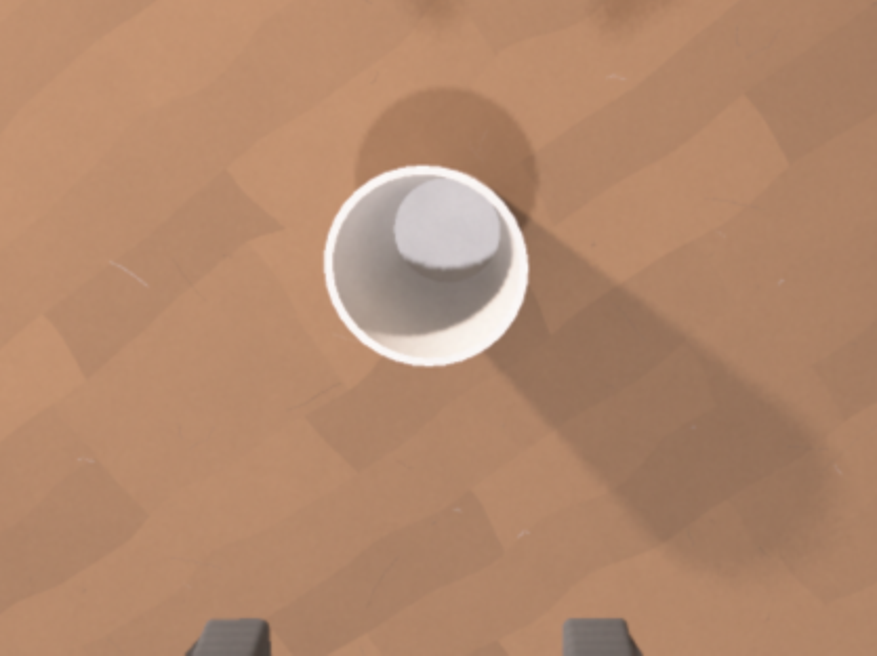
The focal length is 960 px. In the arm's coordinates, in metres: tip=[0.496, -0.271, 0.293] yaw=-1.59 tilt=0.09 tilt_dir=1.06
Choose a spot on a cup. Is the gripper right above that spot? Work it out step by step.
Cup: pixel (425, 265)
Going straight down, the gripper lands at: (504, 266)
Error right in the picture ≈ -0.039 m
Error up in the picture ≈ -0.008 m
Picture right, in the arm's axes = (cos(yaw), sin(yaw)) = (cos(-1.59), sin(-1.59)) = (-0.019, -1.000)
Picture up, in the arm's axes = (-sin(yaw), cos(yaw)) = (1.000, -0.019)
Move = error right * picture right + error up * picture up = -0.039 * (-0.019, -1.000) + (-0.008) * (1.000, -0.019) = (-0.007, 0.039) m
Target = tip + move = (0.496, -0.271) + (-0.007, 0.039) = (0.489, -0.232) m
Distance to move = sqrt((-0.007)^2 + 0.039^2) = 0.040 m
Lined up (within 0.02 m)? 0.040 >= 0.02, so no
